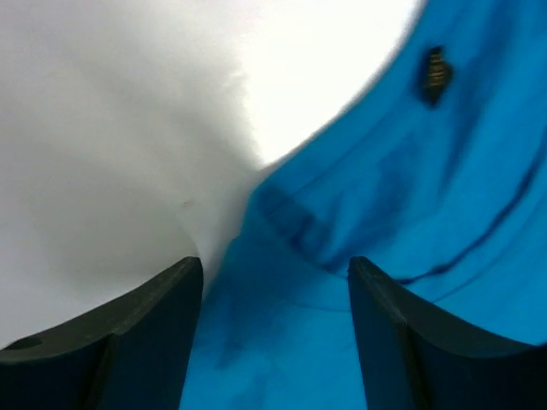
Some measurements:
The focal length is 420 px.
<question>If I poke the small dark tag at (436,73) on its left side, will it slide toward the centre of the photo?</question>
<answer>No</answer>
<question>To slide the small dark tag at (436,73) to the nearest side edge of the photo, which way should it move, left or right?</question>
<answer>Right</answer>
